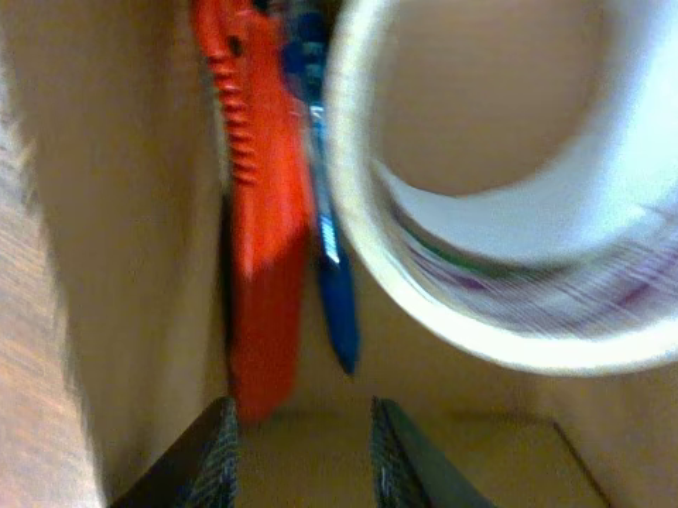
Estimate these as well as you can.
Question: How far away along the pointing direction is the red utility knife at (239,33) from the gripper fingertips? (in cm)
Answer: Approximately 6.4 centimeters

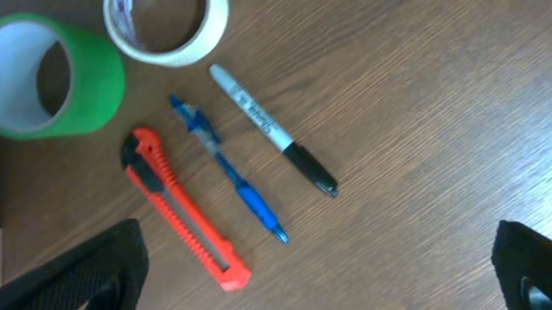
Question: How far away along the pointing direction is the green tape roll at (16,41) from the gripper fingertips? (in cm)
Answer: Approximately 20.2 centimeters

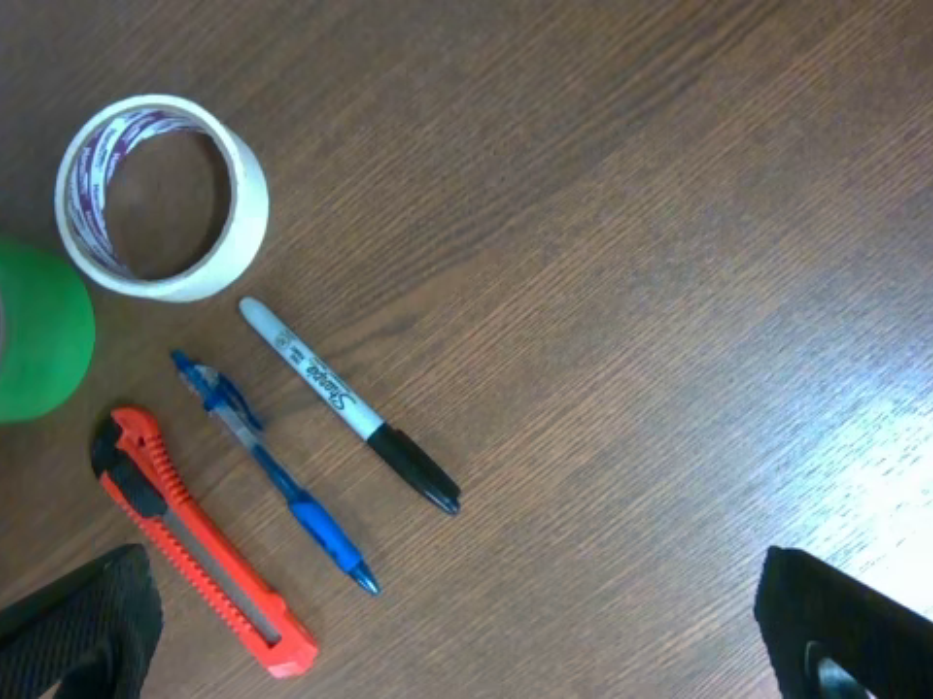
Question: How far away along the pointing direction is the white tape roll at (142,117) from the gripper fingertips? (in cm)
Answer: Approximately 23.3 centimeters

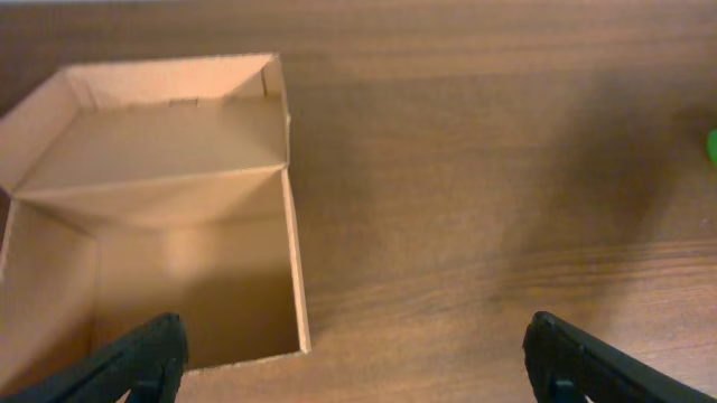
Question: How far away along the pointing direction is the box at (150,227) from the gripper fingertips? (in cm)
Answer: Approximately 23.0 centimeters

